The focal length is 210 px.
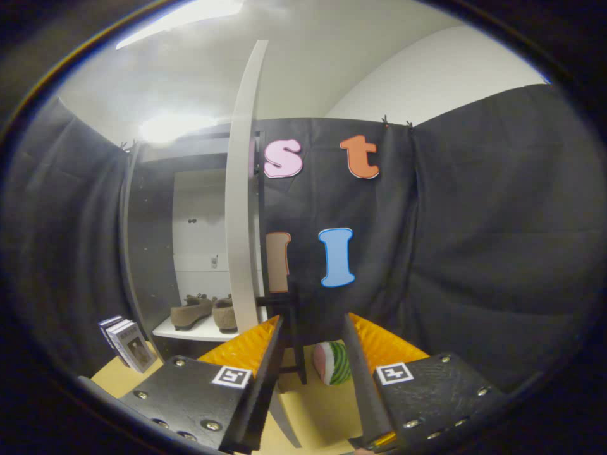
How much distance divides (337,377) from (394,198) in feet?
2.94

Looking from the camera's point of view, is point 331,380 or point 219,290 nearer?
point 331,380

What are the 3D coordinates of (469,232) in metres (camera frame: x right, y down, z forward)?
(0.657, 0.016, 0.631)

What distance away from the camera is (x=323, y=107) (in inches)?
87.17

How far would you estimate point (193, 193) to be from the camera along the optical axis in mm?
715

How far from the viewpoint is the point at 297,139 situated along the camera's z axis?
94.5 cm

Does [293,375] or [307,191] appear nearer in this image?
[293,375]

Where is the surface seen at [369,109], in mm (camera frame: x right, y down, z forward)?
(536, -1159, 1416)

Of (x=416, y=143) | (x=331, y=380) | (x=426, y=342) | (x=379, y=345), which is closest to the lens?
(x=379, y=345)

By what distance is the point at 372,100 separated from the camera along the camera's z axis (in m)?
1.36

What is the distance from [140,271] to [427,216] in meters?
1.14

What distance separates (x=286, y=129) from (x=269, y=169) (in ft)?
0.92

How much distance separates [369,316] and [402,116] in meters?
1.40

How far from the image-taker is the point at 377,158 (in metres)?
0.95

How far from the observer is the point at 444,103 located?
0.70 meters

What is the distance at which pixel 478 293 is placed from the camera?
1.785 feet

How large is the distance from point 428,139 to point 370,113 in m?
0.81

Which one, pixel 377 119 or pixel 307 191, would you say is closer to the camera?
pixel 307 191

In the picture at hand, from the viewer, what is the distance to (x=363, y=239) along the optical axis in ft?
3.09

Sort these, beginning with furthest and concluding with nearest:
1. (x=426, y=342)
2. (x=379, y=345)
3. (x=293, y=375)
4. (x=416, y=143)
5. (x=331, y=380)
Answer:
(x=416, y=143) → (x=426, y=342) → (x=293, y=375) → (x=331, y=380) → (x=379, y=345)

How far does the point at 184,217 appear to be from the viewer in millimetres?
697

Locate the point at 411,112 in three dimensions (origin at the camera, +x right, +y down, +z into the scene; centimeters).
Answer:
(64.8, -82.9, 96.5)

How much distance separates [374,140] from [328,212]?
0.52 m
